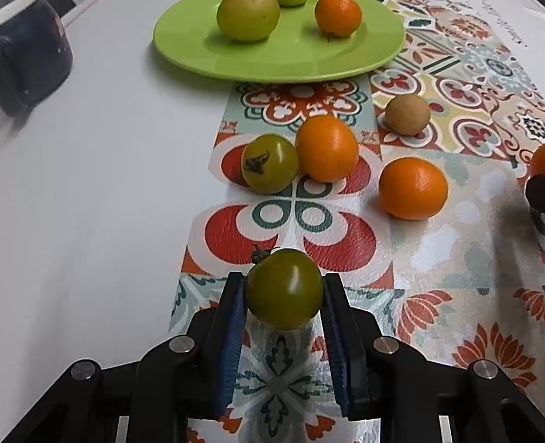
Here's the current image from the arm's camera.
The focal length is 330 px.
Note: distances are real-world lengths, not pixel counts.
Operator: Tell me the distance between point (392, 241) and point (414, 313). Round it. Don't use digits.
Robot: Four centimetres
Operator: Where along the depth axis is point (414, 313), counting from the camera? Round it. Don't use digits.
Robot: Fourteen centimetres
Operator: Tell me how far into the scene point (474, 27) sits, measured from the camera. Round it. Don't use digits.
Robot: Thirty centimetres
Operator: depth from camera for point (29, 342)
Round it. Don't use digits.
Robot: Thirteen centimetres
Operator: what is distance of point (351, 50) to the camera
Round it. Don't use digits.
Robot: Twenty-three centimetres
